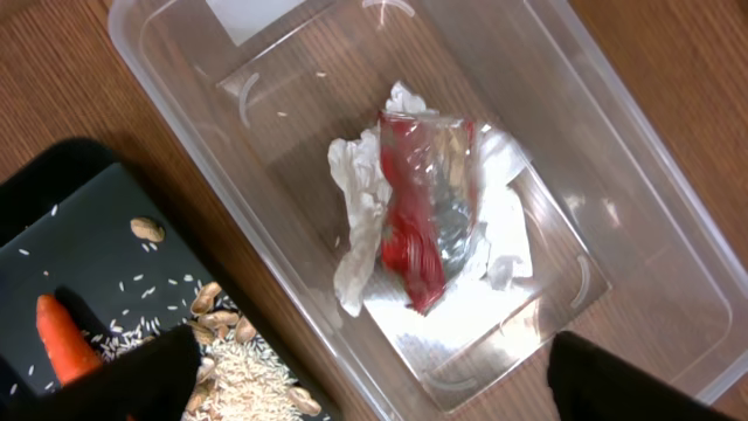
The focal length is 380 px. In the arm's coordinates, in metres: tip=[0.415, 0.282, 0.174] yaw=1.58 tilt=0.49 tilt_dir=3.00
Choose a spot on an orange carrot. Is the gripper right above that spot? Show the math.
Orange carrot: pixel (74, 358)
Going straight down, the gripper lands at: (356, 276)
Error right in the picture ≈ -0.185 m
Error up in the picture ≈ -0.062 m
Picture right, in the arm's axes = (cos(yaw), sin(yaw)) = (cos(1.58), sin(1.58)) = (-0.009, 1.000)
Picture up, in the arm's axes = (-sin(yaw), cos(yaw)) = (-1.000, -0.009)
Move = error right × picture right + error up × picture up = -0.185 × (-0.009, 1.000) + (-0.062) × (-1.000, -0.009) = (0.064, -0.184) m
New position = tip + move = (0.415, 0.282) + (0.064, -0.184) = (0.479, 0.098) m
Length of the move = √(0.064² + (-0.184)²) = 0.195 m
Lined up (within 0.02 m)? 0.195 ≥ 0.02, so no
